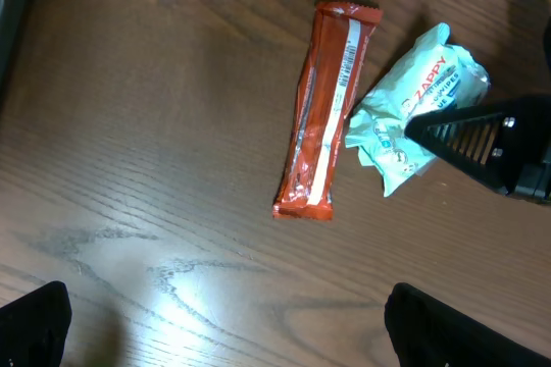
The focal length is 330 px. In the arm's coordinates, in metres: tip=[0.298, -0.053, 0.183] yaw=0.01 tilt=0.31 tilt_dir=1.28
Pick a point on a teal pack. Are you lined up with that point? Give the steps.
Teal pack: pixel (436, 81)
Going straight down, the gripper lands at: (204, 187)
Offset right in the image: about 0.175 m
Offset up in the image: about 0.089 m
Image right, in the arm's axes = (cos(yaw), sin(yaw)) = (cos(0.01), sin(0.01)) = (1.000, 0.010)
Image up, in the arm's axes = (-sin(yaw), cos(yaw)) = (-0.010, 1.000)
Move = offset right * image right + offset up * image up = 0.175 * (1.000, 0.010) + 0.089 * (-0.010, 1.000) = (0.174, 0.091) m
Goal = tip + move = (0.298, -0.053) + (0.174, 0.091) = (0.472, 0.038) m
Distance to move = sqrt(0.174^2 + 0.091^2) = 0.196 m
Lined up (within 0.02 m)? 0.196 >= 0.02, so no
